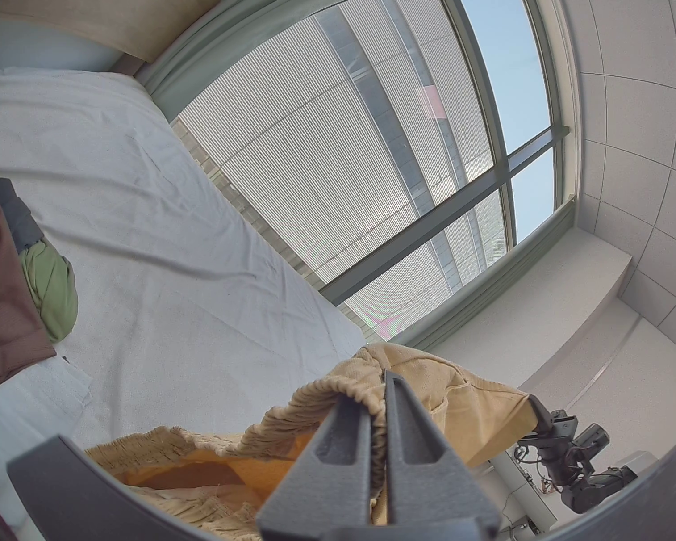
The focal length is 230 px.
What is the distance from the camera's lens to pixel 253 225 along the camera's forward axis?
4.054 feet

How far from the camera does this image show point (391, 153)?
1.23m

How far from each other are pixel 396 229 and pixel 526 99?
157.8cm

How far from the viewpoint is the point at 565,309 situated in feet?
4.90

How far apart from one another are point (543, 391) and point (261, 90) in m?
3.44

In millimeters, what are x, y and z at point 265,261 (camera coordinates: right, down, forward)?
(-313, -37, 992)

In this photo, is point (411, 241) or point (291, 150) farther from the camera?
point (411, 241)

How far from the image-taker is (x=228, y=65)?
0.71 meters

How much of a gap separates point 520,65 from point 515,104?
1.092 ft

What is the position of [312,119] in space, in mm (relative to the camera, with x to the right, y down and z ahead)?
(-148, -747, 1025)

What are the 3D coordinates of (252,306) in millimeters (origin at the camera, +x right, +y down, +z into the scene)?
(-260, 110, 695)

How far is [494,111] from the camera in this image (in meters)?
1.14

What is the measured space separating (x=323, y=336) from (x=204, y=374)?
0.68m

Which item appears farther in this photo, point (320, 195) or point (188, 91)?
point (320, 195)

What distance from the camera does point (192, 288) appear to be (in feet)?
1.65

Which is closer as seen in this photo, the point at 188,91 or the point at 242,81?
the point at 188,91

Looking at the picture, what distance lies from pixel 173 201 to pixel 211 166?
0.53 metres

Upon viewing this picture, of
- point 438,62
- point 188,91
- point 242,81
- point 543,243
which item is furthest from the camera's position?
point 543,243

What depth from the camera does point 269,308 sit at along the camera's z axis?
2.570 ft

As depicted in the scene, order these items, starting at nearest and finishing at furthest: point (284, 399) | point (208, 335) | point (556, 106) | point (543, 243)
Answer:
point (208, 335)
point (284, 399)
point (556, 106)
point (543, 243)

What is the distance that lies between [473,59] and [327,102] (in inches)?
38.97

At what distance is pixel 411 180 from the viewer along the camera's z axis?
1.36 meters

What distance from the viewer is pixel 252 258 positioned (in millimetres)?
894
